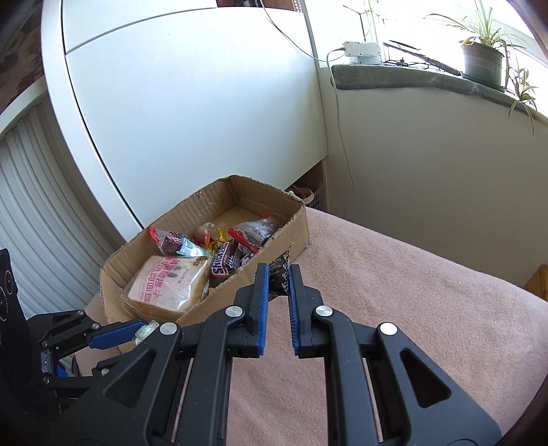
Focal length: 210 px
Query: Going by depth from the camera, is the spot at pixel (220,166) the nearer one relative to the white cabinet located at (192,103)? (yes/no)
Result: No
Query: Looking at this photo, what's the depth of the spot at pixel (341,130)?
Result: 61.1 centimeters
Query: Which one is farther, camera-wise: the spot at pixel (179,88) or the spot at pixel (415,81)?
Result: The spot at pixel (415,81)
